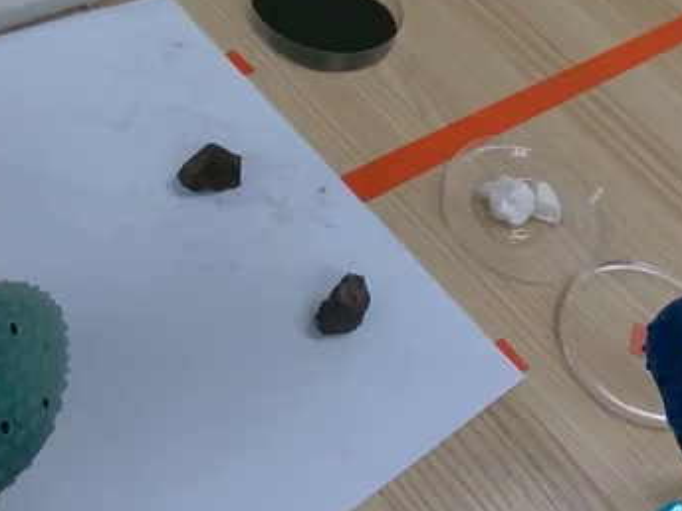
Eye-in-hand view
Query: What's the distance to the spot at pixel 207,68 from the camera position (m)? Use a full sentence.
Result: The spot at pixel 207,68 is at a depth of 0.43 meters.
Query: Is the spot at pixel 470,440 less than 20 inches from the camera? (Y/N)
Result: Y
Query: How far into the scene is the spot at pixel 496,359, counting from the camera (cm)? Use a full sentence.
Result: Along the camera's viewing axis, the spot at pixel 496,359 is 35 centimeters out.
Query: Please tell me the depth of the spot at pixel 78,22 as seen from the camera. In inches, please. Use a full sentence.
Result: Relative to the camera, the spot at pixel 78,22 sits at a depth of 17 inches.
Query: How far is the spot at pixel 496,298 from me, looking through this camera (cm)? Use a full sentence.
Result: In camera coordinates, the spot at pixel 496,298 has a depth of 37 centimeters.
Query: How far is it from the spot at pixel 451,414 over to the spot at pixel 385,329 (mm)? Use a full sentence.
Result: The vector from the spot at pixel 451,414 to the spot at pixel 385,329 has a length of 49 millimeters.
